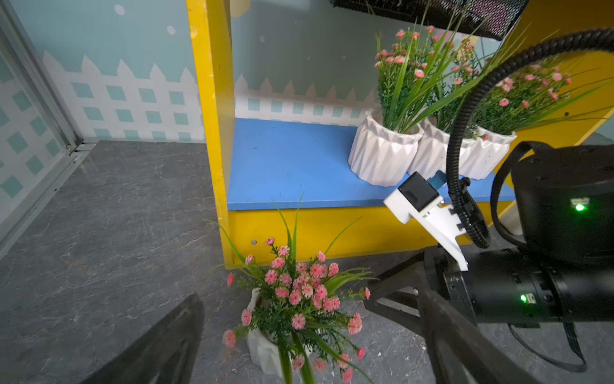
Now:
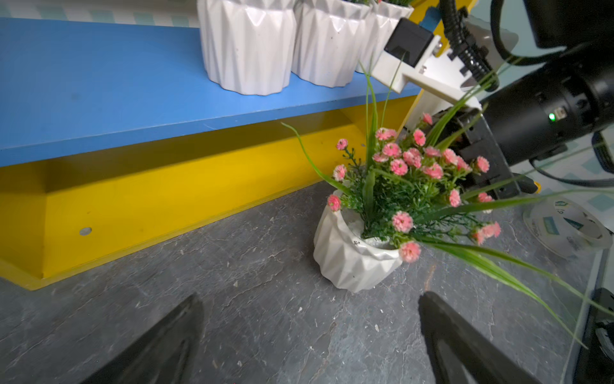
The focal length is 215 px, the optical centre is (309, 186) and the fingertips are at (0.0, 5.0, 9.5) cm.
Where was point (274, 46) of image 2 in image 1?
[401, 162]
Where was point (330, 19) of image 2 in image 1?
[443, 146]
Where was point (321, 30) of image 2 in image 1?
[434, 151]
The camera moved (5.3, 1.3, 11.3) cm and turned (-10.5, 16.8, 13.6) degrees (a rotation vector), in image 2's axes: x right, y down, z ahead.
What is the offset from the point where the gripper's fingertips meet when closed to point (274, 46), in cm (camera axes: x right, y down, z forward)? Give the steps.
In image 1: (401, 162)
Lens distortion: small, but non-square pixels can throw off triangulation
Estimated depth: about 19.2 cm
Right of the camera: about -3.2 cm
Down from the camera: about -11.7 cm
From the fingertips = (right, down, depth) - fingertips = (-3.2, -11.7, 19.2) - (0.0, 5.0, 9.5) = (-3.2, -16.7, 9.7) cm
Between the fingers? no
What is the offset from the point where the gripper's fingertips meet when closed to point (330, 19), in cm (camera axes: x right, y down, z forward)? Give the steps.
In image 1: (443, 146)
Lens distortion: small, but non-square pixels can throw off triangulation
Estimated depth: about 21.8 cm
Right of the camera: about 2.1 cm
Down from the camera: about -15.9 cm
From the fingertips = (right, down, depth) - fingertips = (2.1, -15.9, 21.8) - (0.0, 5.0, 9.5) = (2.1, -20.9, 12.3) cm
Between the fingers? no
